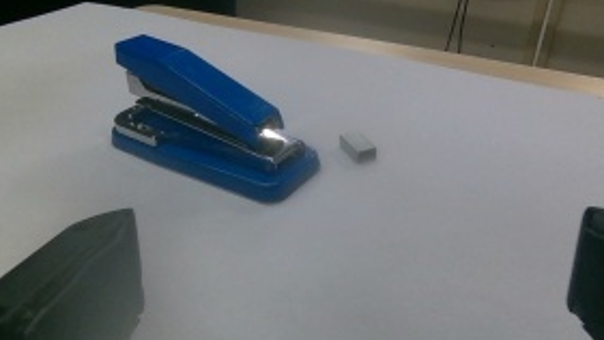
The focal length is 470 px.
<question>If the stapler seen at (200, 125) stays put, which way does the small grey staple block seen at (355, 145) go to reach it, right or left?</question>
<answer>left</answer>
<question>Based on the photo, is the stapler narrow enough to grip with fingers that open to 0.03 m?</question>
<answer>no</answer>
